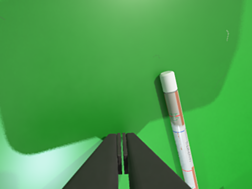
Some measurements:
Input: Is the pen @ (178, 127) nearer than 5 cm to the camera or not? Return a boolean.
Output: False
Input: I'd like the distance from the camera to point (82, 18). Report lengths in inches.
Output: 3.7 in.
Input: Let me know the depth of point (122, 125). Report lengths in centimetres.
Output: 11.4 cm.
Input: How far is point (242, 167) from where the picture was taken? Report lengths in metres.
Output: 0.156 m.
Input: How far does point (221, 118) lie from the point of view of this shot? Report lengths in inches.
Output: 5.4 in.
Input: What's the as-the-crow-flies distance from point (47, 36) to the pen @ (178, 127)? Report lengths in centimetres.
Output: 9.8 cm.
